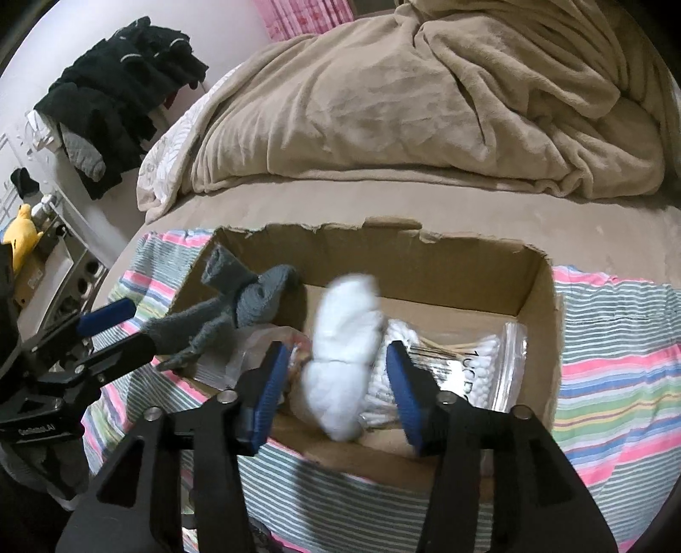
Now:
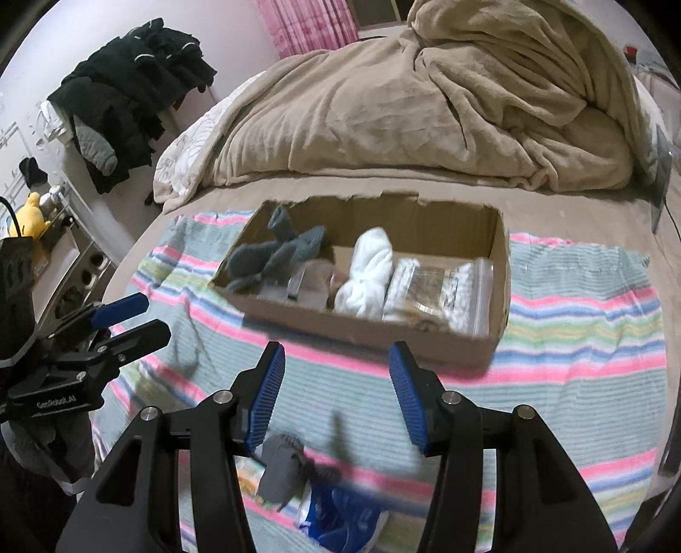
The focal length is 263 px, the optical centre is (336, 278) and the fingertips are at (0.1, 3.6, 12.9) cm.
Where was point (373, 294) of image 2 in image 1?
[348, 385]
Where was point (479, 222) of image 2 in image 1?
[514, 268]
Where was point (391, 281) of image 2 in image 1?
[376, 362]
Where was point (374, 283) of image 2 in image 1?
[350, 366]
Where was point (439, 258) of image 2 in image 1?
[452, 314]
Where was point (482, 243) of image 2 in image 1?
[515, 294]
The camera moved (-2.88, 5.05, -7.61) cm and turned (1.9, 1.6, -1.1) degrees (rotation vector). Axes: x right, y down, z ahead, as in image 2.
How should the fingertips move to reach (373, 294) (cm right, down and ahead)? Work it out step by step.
Match in image 1: (348, 385)
Lens distortion: small
Without the rotation = (348, 385) rotated by (-1.9, -1.6, 1.1) degrees = (339, 395)
Parallax in y = 395 − 294 = 101 px
Pixels from centre = 395 − 278 = 117 px
Depth = (focal length × move down − pixels from centre × move ahead) / parallax = (263 × 5.05 − 117 × (-7.61)) / 101 = (1328.15 − (-890.37)) / 101 = 2218.52 / 101 = 22.0 cm
Right of the camera = (x − centre x) × depth / focal length = (373 − 336) × 22.0 / 263 = 3.1 cm
Down from the camera = (y − centre y) × depth / focal length = (294 − 278) × 22.0 / 263 = 1.3 cm
Offset = (right, down, depth) − fingertips = (3.1, 1.3, 22.0) − (0.1, 3.6, 12.9) = (3.0, -2.3, 9.1) cm
Would closing now pinch that exact spot? no
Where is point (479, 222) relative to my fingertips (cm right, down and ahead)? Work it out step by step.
Match in image 1: (514, 268)
Lens distortion: too large to triangulate
Depth ≈ 20.7 cm
Right of the camera ≈ 12.8 cm
Down from the camera ≈ -5.0 cm
Offset = (right, down, depth) − fingertips = (12.8, -5.0, 20.7) − (0.1, 3.6, 12.9) = (12.7, -8.6, 7.8) cm
Would closing now pinch that exact spot? no
